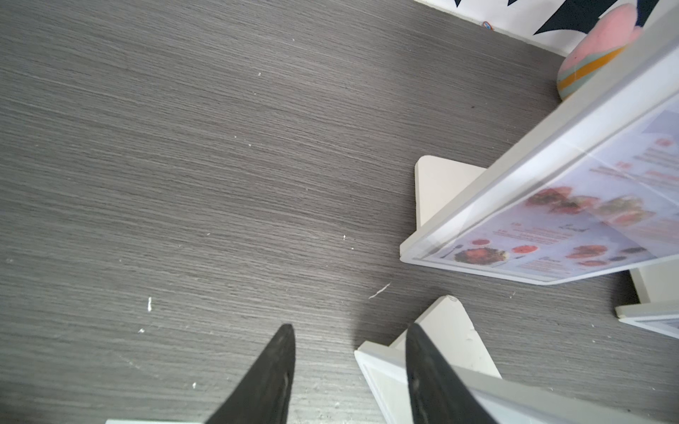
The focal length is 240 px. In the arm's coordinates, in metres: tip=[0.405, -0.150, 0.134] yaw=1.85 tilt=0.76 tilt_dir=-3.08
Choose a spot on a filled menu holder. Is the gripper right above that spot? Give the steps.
Filled menu holder: pixel (550, 228)
Spot straight below the gripper: (319, 303)
Gap right in the image: about 0.127 m
Gap up in the image: about 0.047 m
Image right, in the arm's axes = (cos(yaw), sin(yaw)) = (cos(1.85), sin(1.85)) = (-0.276, 0.961)
Image up, in the arm's axes = (-sin(yaw), cos(yaw)) = (-0.961, -0.276)
Move = gap right * image right + gap up * image up = 0.127 * (-0.276, 0.961) + 0.047 * (-0.961, -0.276) = (-0.080, 0.109) m
Target = tip + move = (0.405, -0.150) + (-0.080, 0.109) = (0.325, -0.041) m
Distance to move = sqrt((-0.080)^2 + 0.109^2) = 0.135 m
Lined up (within 0.02 m)? 0.135 >= 0.02, so no
